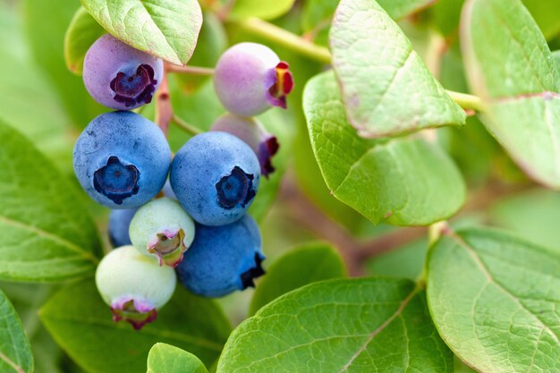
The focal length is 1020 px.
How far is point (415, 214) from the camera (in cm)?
16.0
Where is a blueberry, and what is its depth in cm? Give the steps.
Position in the image: (122, 159)
Edge pixels: (103, 114), (140, 206)
Size in pixels = √((140 − 103)² + (206 − 114)²) = 99 px
Physical size ≈ 1.4 cm
Depth = focal length × physical size ÷ size in pixels = 1020 × 1.4 ÷ 99 = 14.4 cm
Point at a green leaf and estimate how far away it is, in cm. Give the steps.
Position in the image: (378, 166)
Edge pixels: (303, 104), (450, 215)
Size in pixels = √((450 − 303)² + (215 − 104)²) = 184 px
Physical size ≈ 2.9 cm
Depth = focal length × physical size ÷ size in pixels = 1020 × 2.9 ÷ 184 = 16.1 cm
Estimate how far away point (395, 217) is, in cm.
15.6
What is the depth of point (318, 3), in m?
0.187
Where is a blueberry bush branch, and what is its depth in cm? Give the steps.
Position in the image: (324, 52)
Edge pixels: (231, 21), (481, 107)
Size in pixels = √((481 − 231)² + (107 − 21)²) = 264 px
Physical size ≈ 5.0 cm
Depth = focal length × physical size ÷ size in pixels = 1020 × 5.0 ÷ 264 = 19.3 cm
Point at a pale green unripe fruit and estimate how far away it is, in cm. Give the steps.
Position in the image: (134, 285)
Edge pixels: (103, 258), (160, 307)
Size in pixels = √((160 − 103)² + (307 − 258)²) = 75 px
Physical size ≈ 1.1 cm
Depth = focal length × physical size ÷ size in pixels = 1020 × 1.1 ÷ 75 = 15.0 cm
